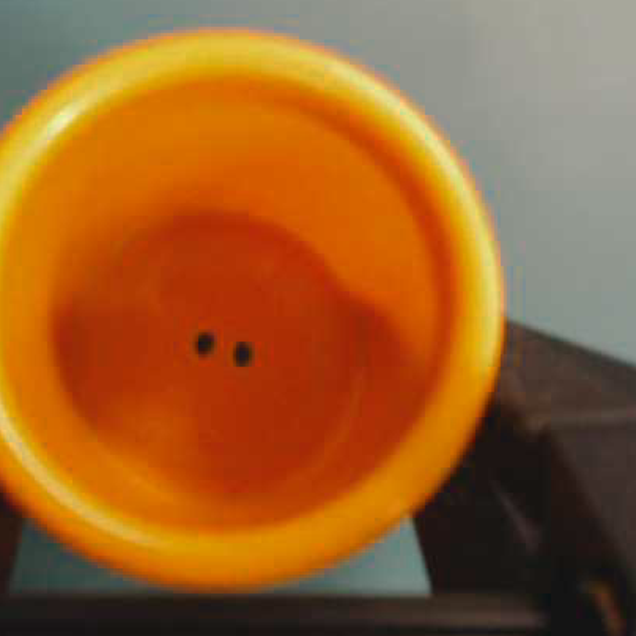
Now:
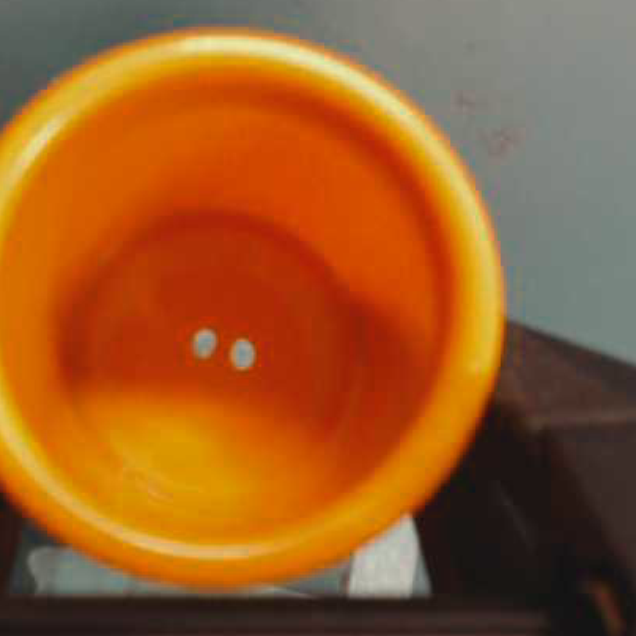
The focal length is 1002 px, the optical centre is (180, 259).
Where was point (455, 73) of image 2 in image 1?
out of view
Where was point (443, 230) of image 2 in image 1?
moved
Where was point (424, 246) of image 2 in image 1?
moved
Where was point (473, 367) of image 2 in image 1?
moved
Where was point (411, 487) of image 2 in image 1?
moved
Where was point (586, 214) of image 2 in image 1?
out of view
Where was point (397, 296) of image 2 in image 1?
moved
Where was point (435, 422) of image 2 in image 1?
moved
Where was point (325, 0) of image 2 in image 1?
out of view
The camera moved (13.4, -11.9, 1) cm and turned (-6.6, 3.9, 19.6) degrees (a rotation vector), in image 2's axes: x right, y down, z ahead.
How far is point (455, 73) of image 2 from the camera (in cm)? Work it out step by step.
In image 1: out of view, so can't triangulate
Estimated depth ≈ 19.9 cm
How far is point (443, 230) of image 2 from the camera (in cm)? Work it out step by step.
In image 1: it moved, so can't triangulate
Estimated depth ≈ 10.2 cm
